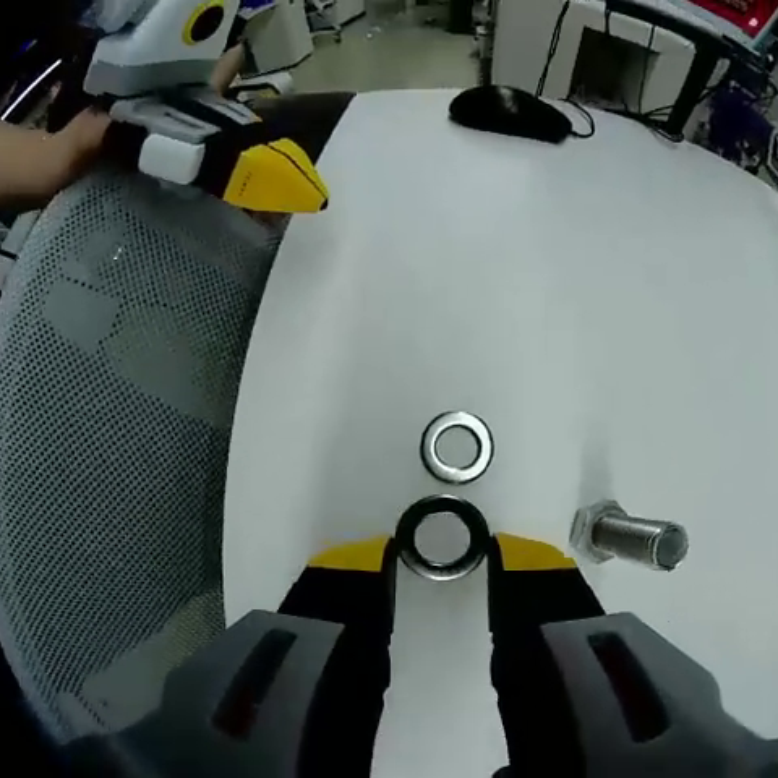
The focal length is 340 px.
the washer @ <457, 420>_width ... 0.036 m.
